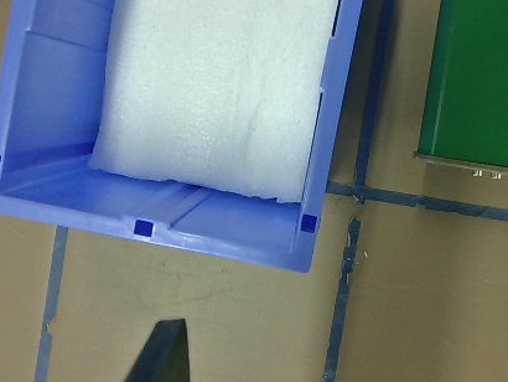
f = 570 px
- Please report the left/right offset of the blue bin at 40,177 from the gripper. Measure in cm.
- 19.3 cm left
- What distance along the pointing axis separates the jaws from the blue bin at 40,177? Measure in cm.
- Roughly 21.8 cm
